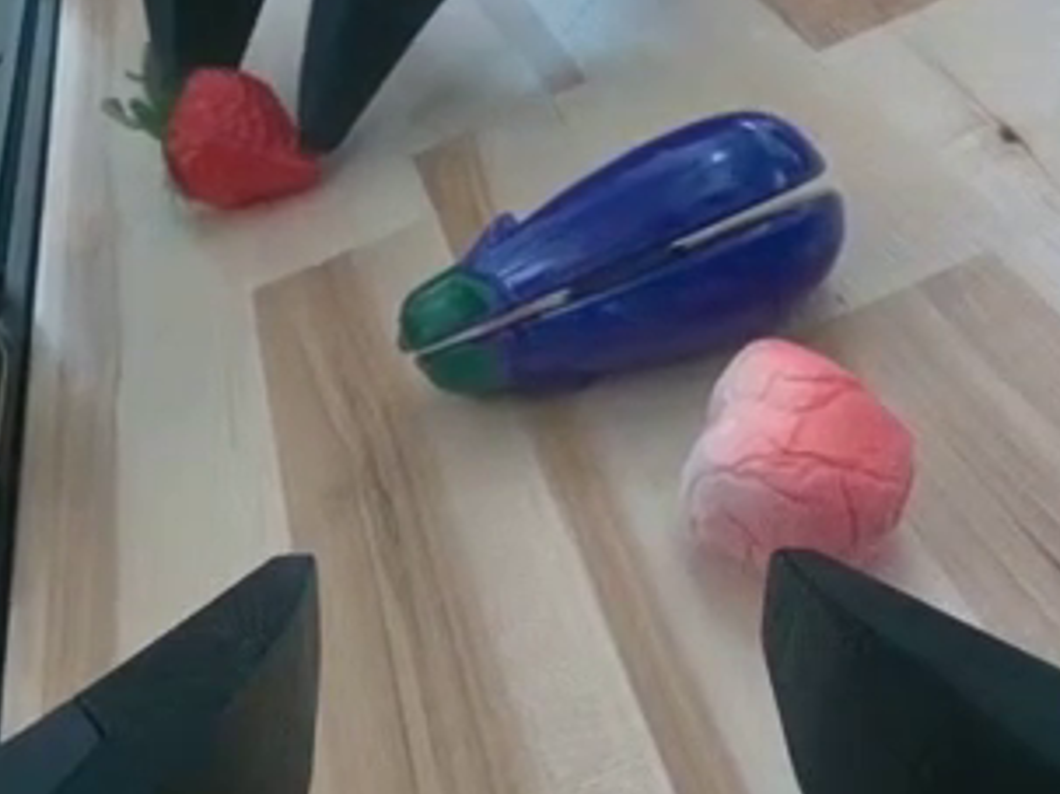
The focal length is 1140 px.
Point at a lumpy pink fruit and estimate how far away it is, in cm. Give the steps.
Location: (795, 449)
Opposite edges: (700, 432), (903, 508)
Size in pixels = √((903 - 700)² + (508 - 432)²) = 217 px
Actual size ≈ 2.6 cm
Depth = focal length · actual size / size in pixels = 1140 · 2.6 / 217 = 13.7 cm
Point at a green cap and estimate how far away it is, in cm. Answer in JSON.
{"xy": [446, 309], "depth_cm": 18.6}
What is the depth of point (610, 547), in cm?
16.9
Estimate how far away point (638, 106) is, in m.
0.246
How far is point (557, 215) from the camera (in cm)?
18.2
